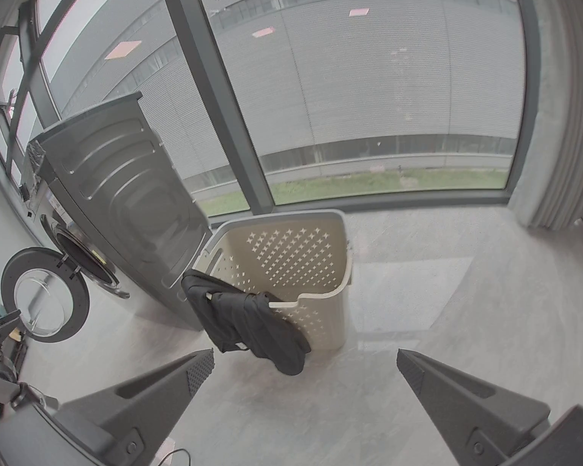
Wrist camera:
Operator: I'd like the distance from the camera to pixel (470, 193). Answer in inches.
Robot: Roughly 33.3 in
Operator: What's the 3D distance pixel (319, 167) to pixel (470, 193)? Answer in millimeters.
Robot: Roughly 865 mm
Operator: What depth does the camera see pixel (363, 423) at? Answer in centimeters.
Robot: Roughly 34.8 cm
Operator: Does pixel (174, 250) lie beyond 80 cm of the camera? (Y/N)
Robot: N
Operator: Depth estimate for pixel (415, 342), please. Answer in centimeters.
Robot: Roughly 47.0 cm
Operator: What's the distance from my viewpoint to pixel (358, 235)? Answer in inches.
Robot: Roughly 35.2 in
